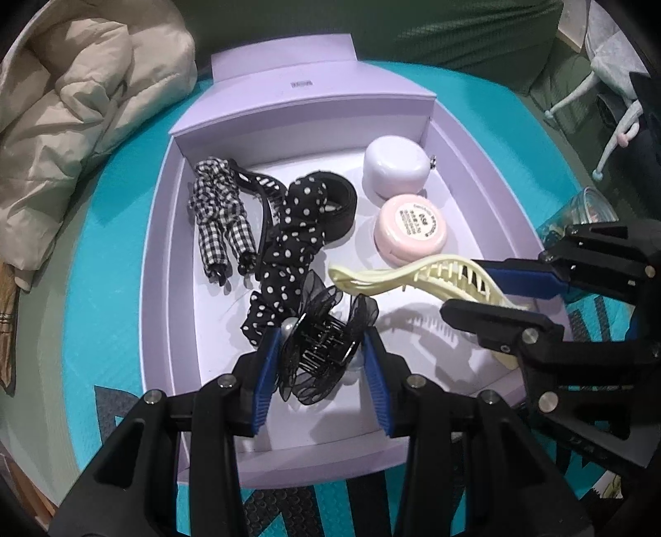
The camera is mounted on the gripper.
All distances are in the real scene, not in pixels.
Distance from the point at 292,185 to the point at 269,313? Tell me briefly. Looks like 69 mm.
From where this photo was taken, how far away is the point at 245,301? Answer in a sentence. The camera is 157 mm from the point at 245,301.
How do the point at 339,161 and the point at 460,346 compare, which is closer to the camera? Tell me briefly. The point at 460,346, I think.
